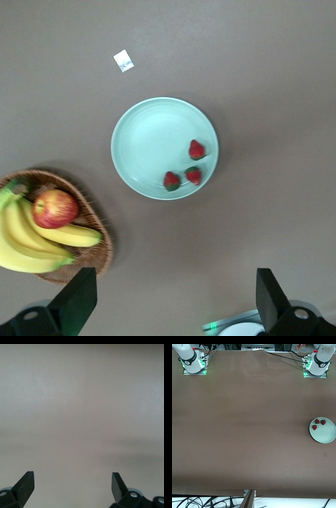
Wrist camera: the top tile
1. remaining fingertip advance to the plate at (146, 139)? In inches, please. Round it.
Still 14 inches.
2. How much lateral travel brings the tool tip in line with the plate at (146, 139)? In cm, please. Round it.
Close to 8 centimetres to the left.
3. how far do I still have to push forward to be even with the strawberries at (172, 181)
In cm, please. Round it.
Approx. 36 centimetres.
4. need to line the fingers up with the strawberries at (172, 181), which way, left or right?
Hmm, left.
